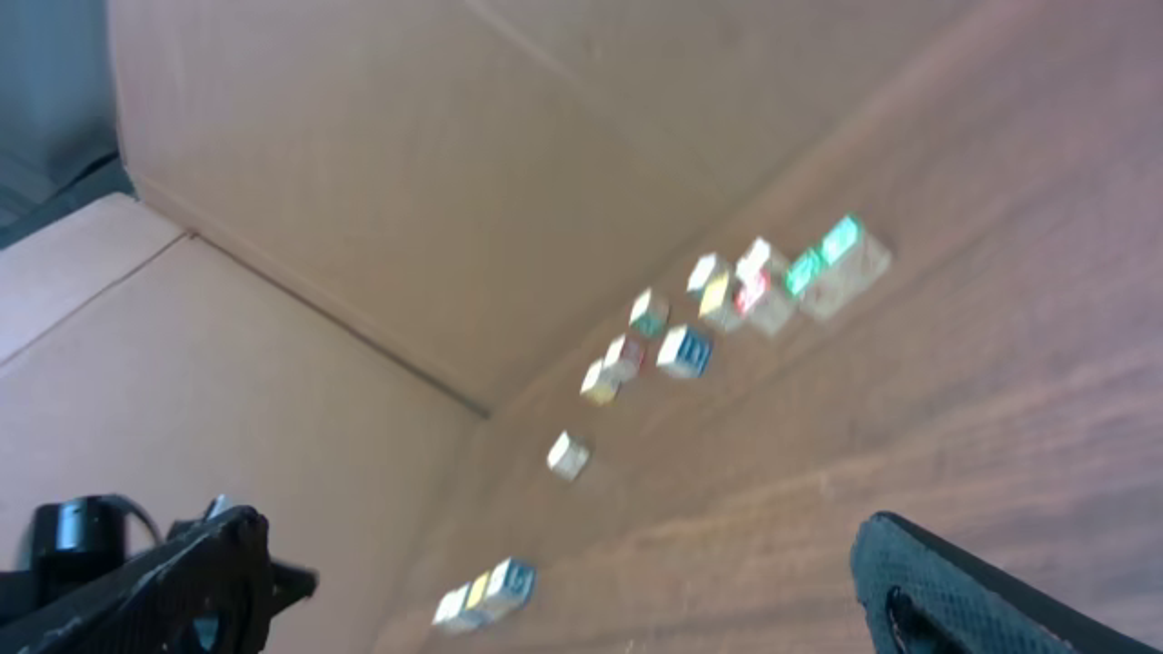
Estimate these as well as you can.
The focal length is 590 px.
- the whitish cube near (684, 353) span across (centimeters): 4.0
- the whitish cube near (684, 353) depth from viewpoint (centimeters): 50.3
